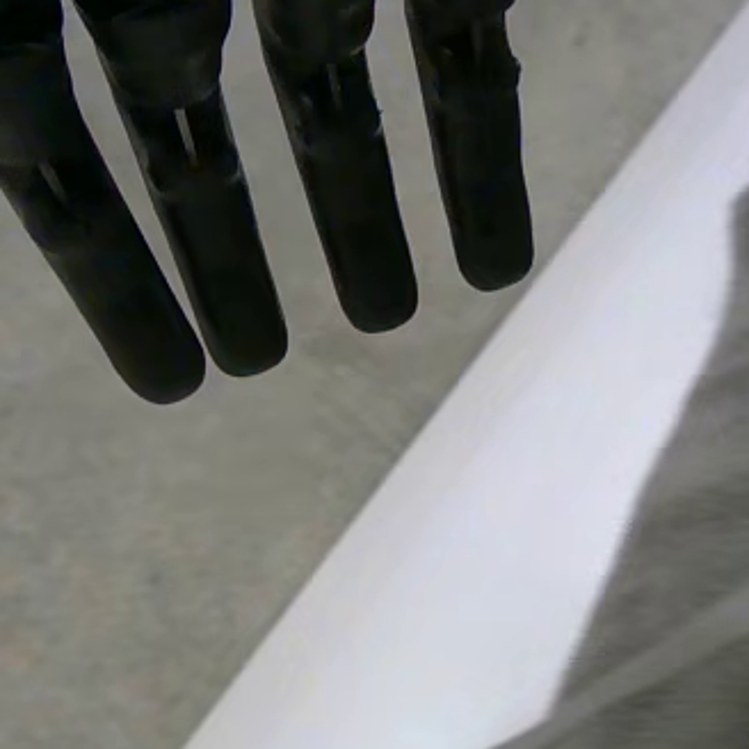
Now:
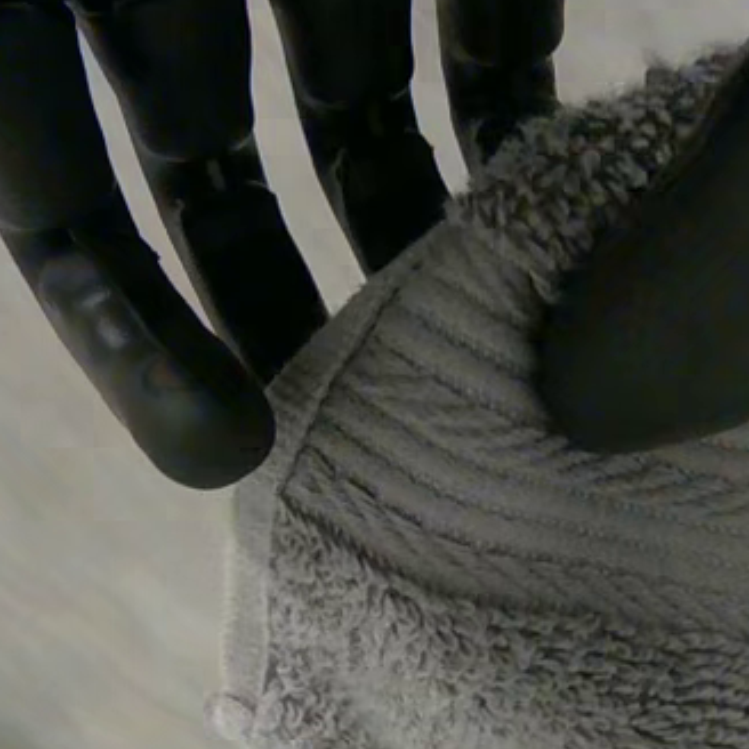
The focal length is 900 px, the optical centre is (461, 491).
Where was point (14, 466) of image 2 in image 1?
out of view
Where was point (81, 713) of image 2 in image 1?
out of view
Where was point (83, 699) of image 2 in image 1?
out of view
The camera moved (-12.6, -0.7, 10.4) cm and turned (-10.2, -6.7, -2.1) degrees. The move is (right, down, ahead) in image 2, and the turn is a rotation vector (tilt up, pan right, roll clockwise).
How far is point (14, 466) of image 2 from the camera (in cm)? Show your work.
Same point in image 1: out of view, so can't triangulate
Estimated depth ≈ 55.4 cm
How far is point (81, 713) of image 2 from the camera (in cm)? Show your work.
Same point in image 1: out of view, so can't triangulate
Estimated depth ≈ 59.9 cm
